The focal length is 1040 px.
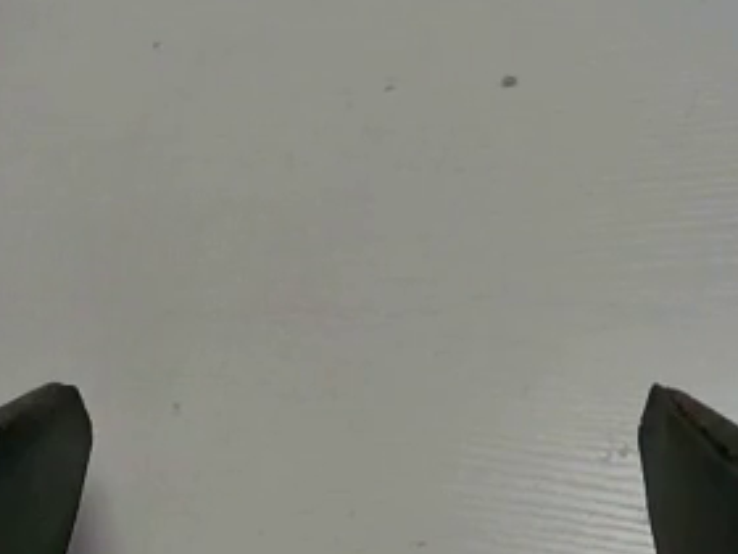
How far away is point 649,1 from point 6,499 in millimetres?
331

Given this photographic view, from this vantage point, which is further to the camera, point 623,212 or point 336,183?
point 336,183

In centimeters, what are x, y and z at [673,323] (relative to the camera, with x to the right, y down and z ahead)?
(9.9, 1.5, 33.1)

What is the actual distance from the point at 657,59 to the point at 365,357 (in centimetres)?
15.3

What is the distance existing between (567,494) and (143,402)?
0.19 meters

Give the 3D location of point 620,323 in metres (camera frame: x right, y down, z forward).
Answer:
(0.084, 0.015, 0.340)

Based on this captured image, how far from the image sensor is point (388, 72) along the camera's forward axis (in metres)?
0.44

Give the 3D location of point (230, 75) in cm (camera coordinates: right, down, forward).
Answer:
(-6.5, -9.4, 49.0)

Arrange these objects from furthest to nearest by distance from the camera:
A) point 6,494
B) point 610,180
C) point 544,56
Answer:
point 544,56 → point 610,180 → point 6,494

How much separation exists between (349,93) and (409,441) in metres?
0.16

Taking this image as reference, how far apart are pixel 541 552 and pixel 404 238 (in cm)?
13.4

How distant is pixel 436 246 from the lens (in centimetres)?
39.1

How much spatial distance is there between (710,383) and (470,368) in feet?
0.28

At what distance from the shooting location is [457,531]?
0.34 meters

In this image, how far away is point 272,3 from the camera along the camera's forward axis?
496mm

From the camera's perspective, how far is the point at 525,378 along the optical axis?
0.35m

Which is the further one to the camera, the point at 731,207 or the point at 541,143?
the point at 541,143

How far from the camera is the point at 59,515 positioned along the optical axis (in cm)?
13.9

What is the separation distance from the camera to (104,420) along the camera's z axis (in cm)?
44.1

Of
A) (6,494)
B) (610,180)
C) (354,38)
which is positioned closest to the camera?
(6,494)

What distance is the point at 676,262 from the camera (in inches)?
13.35

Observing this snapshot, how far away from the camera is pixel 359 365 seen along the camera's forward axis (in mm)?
387

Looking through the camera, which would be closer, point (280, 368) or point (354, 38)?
point (280, 368)
